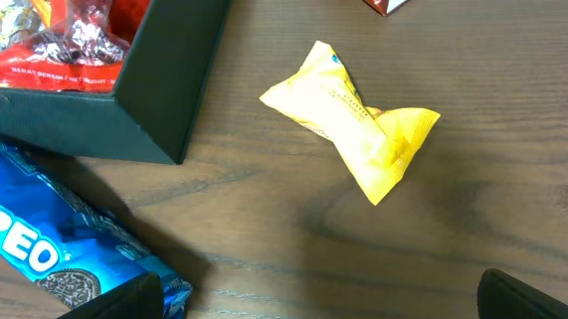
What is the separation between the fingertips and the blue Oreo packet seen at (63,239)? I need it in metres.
0.151

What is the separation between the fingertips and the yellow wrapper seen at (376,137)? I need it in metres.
0.114

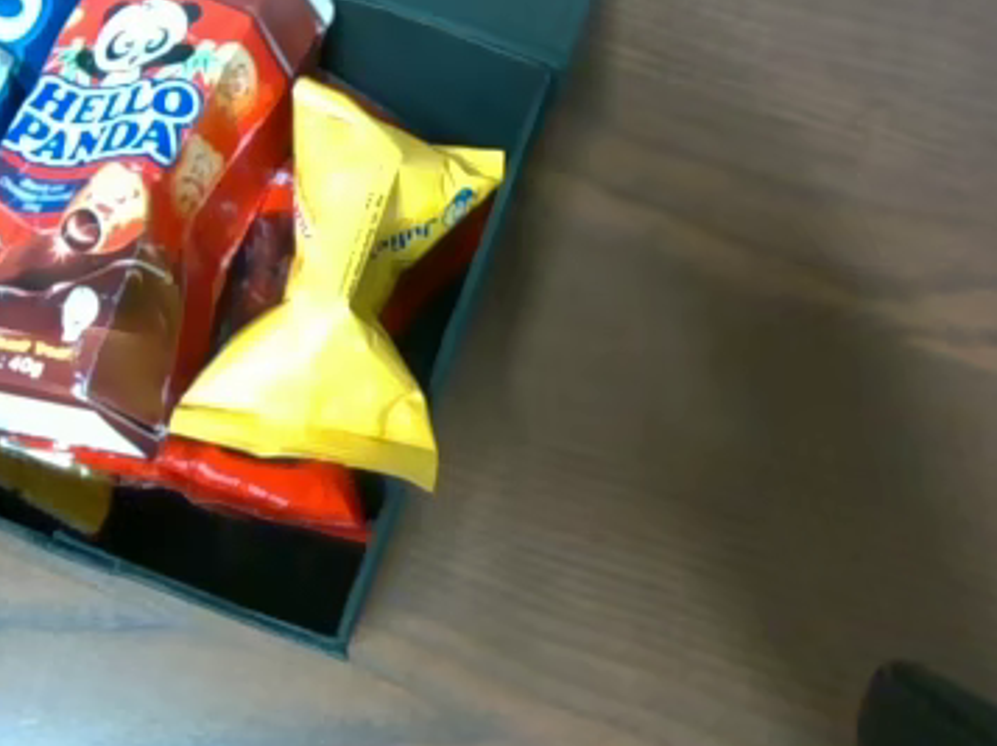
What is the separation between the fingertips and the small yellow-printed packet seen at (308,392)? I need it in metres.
0.128

